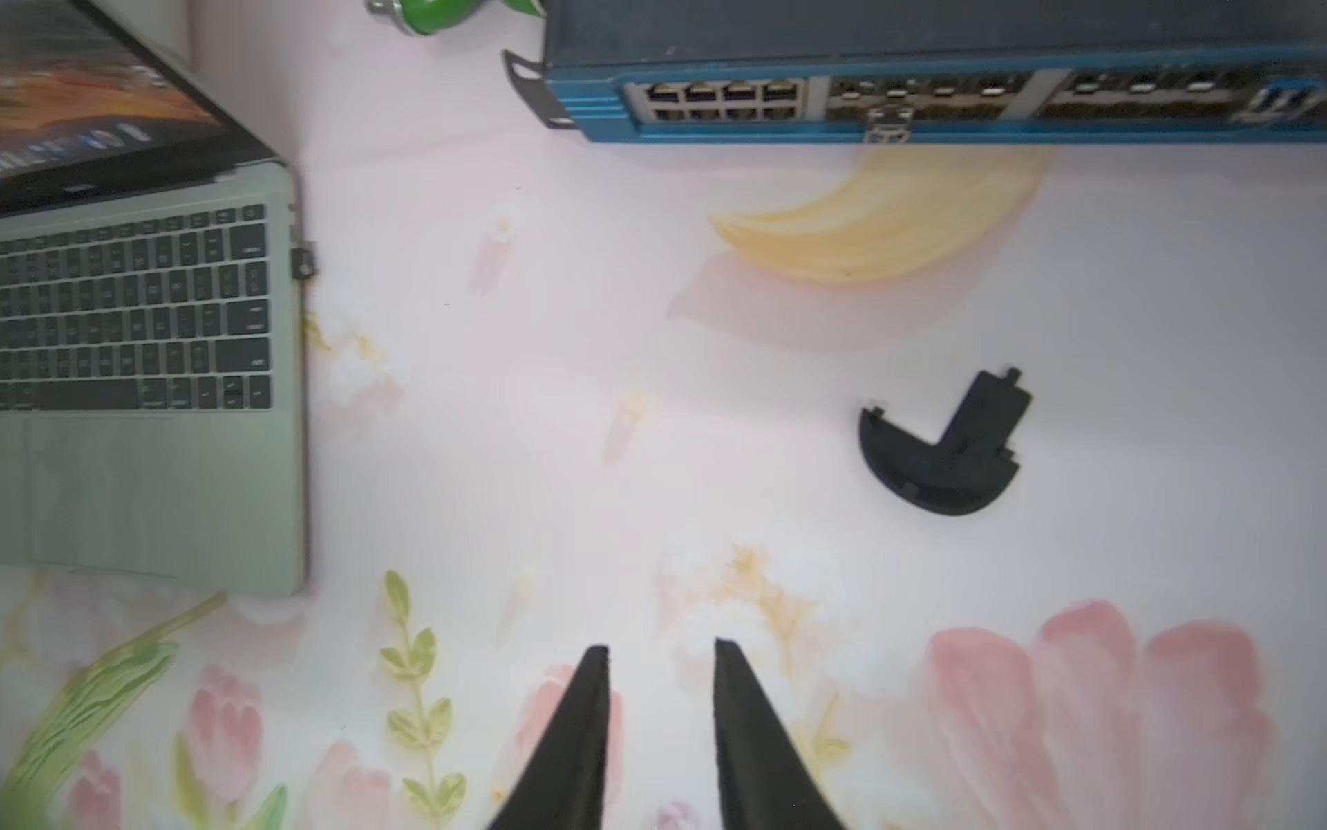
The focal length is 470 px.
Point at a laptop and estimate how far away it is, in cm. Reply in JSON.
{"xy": [149, 223], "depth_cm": 26.2}
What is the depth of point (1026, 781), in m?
0.177
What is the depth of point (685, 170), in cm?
20.0
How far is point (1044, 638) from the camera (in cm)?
17.4
